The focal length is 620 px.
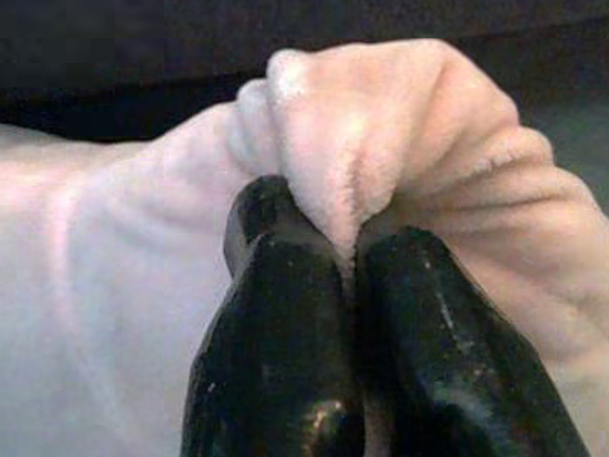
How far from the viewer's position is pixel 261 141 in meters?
0.10

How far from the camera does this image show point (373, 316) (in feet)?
0.23

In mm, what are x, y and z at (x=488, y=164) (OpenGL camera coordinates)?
(30, 11, -105)

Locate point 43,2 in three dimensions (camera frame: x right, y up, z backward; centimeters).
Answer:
(-10.2, 8.8, -23.1)

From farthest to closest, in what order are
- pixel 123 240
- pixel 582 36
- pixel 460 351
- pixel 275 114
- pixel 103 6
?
pixel 582 36 → pixel 103 6 → pixel 123 240 → pixel 275 114 → pixel 460 351

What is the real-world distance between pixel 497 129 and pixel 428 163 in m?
0.02

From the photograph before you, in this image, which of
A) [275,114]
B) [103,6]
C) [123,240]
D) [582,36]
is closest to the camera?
[275,114]

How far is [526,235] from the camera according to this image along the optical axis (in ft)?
0.35

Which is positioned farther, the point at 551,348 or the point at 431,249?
the point at 551,348

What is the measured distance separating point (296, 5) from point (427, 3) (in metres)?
0.06

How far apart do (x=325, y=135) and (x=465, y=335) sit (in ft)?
0.12

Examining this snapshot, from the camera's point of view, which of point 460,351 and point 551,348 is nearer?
point 460,351

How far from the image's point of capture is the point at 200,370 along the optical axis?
0.06 m

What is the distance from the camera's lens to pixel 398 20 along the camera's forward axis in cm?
27.5

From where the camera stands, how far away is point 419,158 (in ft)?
0.32

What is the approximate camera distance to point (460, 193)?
10.5 cm

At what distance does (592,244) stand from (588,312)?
0.01 meters

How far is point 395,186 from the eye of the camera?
91mm

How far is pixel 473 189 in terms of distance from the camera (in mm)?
106

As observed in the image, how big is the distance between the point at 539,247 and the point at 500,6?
20.6 centimetres

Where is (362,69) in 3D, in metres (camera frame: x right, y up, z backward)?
(0.009, 0.026, -0.103)

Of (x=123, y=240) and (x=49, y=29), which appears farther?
(x=49, y=29)

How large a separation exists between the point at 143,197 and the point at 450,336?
85mm
